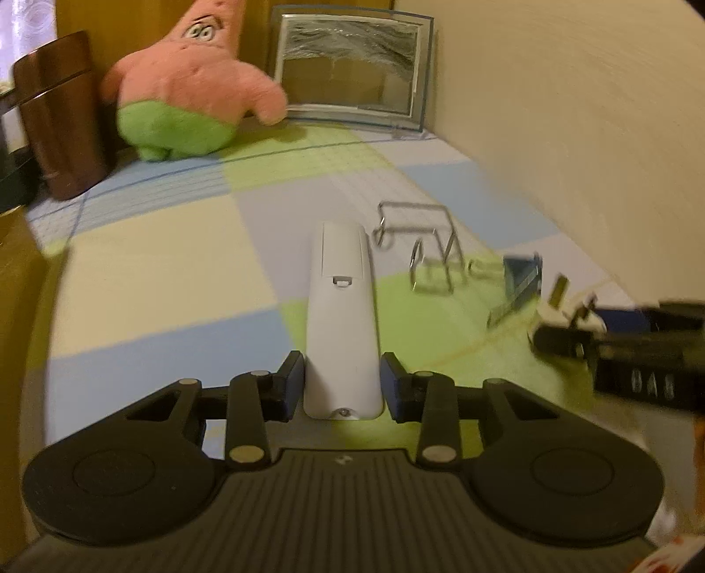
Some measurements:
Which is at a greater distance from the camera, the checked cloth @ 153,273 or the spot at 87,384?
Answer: The checked cloth @ 153,273.
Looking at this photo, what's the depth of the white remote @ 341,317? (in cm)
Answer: 16.8 centimeters.
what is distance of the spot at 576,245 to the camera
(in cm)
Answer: 27.2 centimeters.
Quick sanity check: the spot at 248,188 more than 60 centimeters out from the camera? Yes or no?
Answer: No.
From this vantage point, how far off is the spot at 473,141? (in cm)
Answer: 37.2 centimeters.
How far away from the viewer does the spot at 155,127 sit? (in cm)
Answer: 27.9 centimeters.
